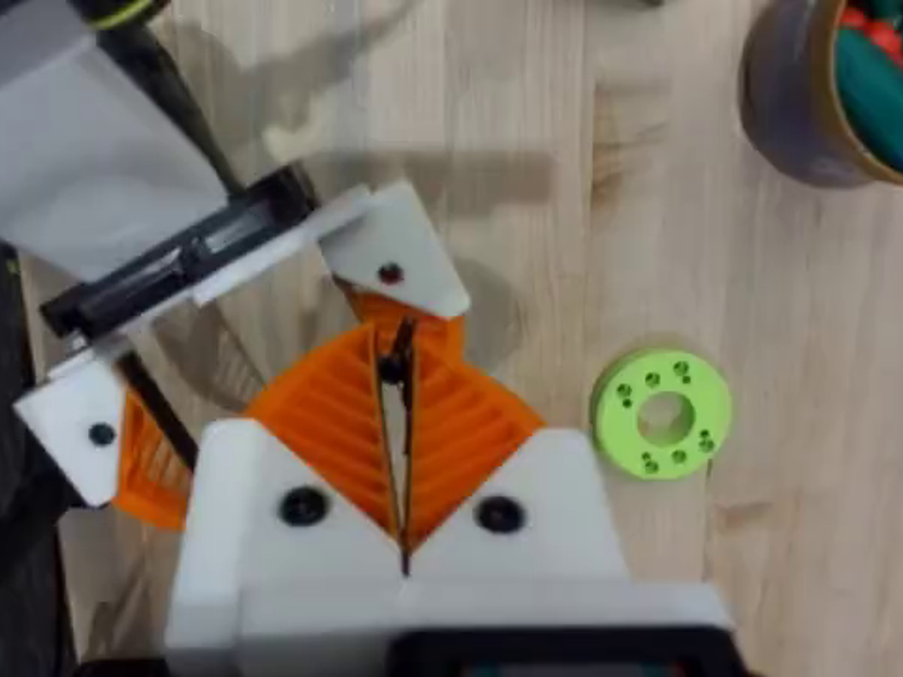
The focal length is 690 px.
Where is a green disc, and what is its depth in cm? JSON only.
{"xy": [659, 450], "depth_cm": 44.8}
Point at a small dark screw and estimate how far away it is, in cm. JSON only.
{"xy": [303, 501], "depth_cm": 14.0}
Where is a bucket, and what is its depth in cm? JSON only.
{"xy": [792, 115], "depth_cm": 36.6}
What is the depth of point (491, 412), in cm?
16.7
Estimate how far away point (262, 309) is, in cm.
44.0
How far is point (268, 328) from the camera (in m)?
0.443
